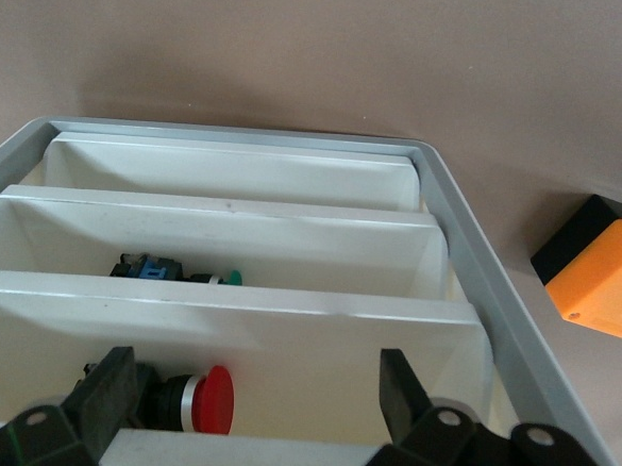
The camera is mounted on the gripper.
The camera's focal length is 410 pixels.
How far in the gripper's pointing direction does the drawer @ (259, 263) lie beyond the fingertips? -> Only counting the approach direction, the drawer @ (259, 263) is forward of the fingertip plane by 0.097 m.
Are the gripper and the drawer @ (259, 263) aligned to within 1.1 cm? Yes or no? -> no
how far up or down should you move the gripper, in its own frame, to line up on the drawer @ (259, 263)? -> For the arm to point straight at the drawer @ (259, 263), its up/down shift in the end effector's frame is 0.024 m up.
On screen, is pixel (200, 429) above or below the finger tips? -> Pixel (200, 429) appears below the finger tips in the image.
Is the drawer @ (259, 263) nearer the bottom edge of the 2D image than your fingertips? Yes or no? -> No.
